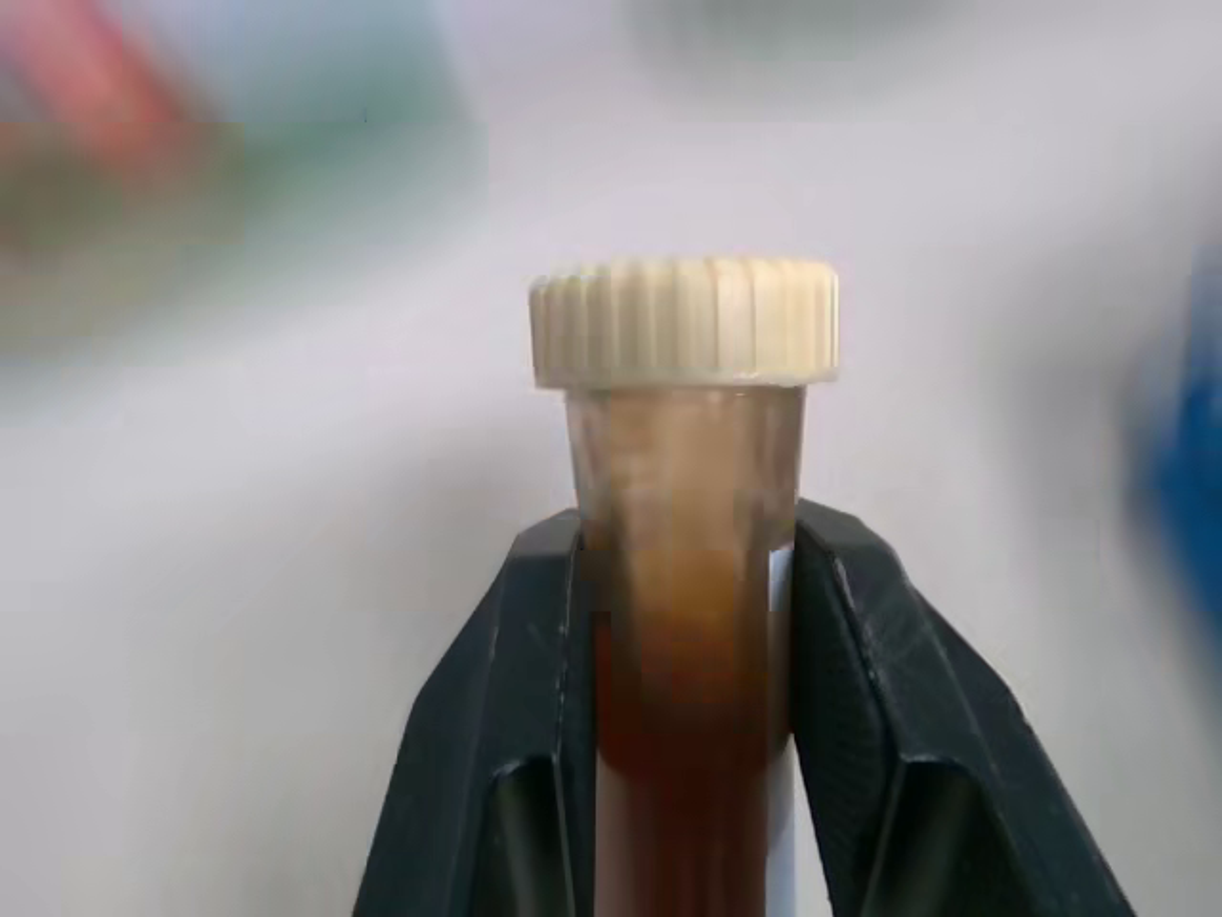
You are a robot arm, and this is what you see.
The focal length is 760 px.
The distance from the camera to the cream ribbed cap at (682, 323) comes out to 7 centimeters.
